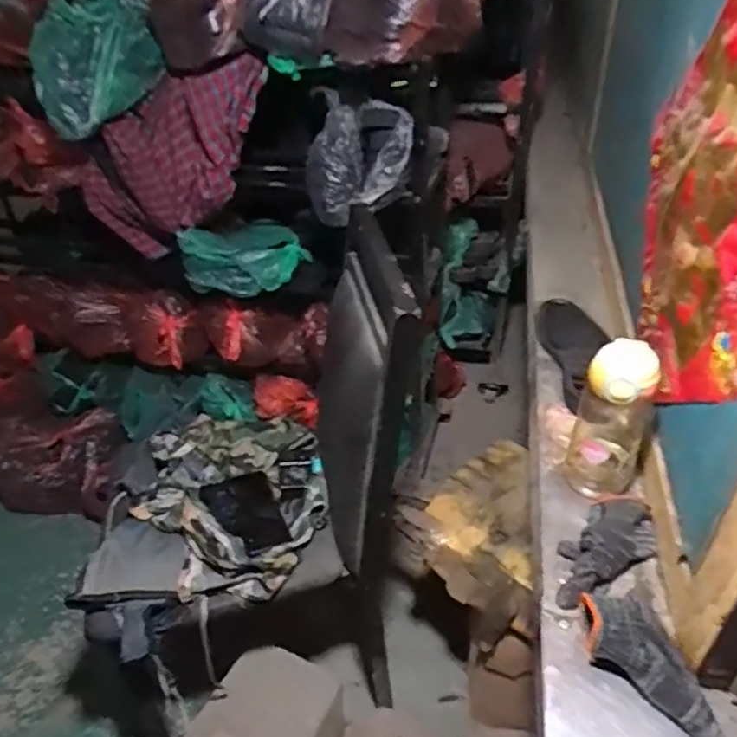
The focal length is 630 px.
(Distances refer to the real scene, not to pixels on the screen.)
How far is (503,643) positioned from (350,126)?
0.924 m

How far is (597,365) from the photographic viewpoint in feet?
2.223

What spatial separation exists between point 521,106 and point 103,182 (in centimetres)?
96.9

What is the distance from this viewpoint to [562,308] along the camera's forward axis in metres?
1.081

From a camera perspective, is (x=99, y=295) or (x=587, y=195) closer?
(x=587, y=195)

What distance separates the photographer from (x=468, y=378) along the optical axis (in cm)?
193.1

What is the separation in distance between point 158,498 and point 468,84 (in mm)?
1092

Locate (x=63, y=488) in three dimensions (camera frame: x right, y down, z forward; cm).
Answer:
(-80.2, 31.5, 161.2)

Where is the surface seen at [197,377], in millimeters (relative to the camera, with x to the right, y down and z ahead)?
(-441, 24, 1605)

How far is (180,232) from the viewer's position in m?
1.250

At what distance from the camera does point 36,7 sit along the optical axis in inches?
42.24

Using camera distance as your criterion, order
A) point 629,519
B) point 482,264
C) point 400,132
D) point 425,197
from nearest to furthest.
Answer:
1. point 629,519
2. point 400,132
3. point 425,197
4. point 482,264

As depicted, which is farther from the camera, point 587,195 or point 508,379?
point 508,379

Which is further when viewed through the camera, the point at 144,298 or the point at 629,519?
the point at 144,298

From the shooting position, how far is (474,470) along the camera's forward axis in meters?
1.176

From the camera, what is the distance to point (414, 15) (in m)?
1.007

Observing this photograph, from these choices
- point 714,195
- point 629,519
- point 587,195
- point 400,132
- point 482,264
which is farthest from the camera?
point 482,264

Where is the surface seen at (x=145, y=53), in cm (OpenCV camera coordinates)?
(-39.9, -56.2, 114.3)

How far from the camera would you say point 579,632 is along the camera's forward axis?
0.626m

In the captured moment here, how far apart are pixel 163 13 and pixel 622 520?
1044 mm

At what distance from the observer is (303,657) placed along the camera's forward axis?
1.215 metres

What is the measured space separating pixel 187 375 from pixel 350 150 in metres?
0.754

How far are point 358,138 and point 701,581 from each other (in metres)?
0.867
